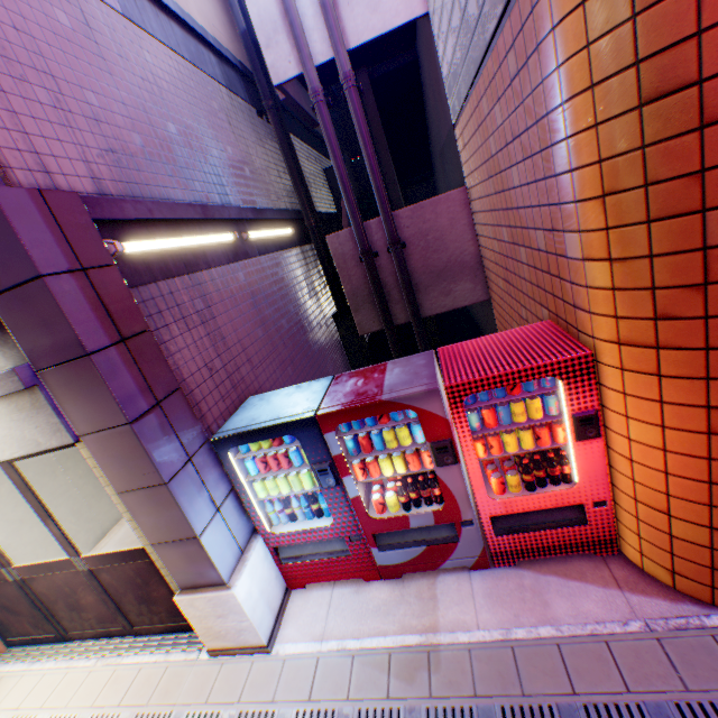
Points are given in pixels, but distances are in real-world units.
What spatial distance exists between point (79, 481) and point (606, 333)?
789 cm

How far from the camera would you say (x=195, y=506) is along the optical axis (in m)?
3.18

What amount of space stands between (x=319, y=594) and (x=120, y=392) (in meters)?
2.96

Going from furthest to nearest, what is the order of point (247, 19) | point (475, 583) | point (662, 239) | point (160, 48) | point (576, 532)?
1. point (247, 19)
2. point (160, 48)
3. point (475, 583)
4. point (576, 532)
5. point (662, 239)

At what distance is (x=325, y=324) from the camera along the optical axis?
8.50 meters

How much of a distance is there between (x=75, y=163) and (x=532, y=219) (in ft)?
13.0

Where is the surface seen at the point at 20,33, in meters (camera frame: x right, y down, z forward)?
(-2.68, -2.58, 2.84)

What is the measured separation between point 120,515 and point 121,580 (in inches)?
141

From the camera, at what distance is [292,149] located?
833 cm

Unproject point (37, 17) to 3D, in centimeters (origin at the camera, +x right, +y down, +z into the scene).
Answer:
(-271, -288, 303)

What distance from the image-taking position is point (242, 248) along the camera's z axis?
545cm

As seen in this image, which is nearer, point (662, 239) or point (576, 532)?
point (662, 239)

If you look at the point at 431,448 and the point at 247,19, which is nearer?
the point at 431,448

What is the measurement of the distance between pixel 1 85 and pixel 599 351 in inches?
187

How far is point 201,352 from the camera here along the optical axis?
3.95 meters

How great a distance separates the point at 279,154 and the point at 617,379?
28.0 ft

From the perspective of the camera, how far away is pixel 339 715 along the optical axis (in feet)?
9.40

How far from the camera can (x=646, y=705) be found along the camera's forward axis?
2.37 meters

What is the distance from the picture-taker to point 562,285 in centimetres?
292

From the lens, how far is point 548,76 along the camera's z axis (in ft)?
7.37

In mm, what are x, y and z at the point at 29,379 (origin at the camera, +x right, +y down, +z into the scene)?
(-2456, 155, 2678)

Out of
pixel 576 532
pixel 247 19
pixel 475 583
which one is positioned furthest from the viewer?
pixel 247 19
